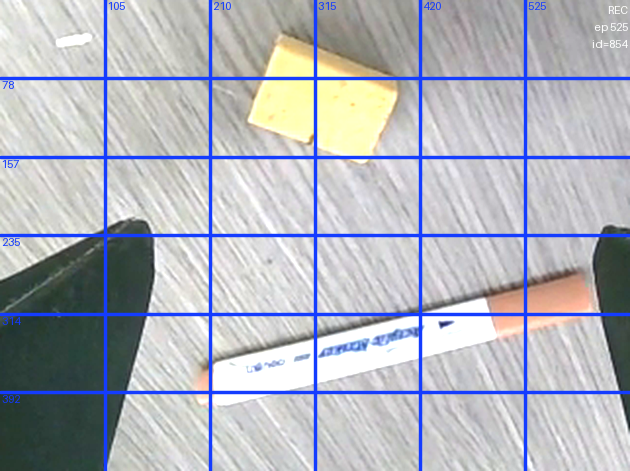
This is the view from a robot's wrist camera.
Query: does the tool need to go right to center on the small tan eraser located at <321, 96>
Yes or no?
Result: no
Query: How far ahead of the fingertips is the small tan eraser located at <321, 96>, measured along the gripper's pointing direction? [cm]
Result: 4.9 cm
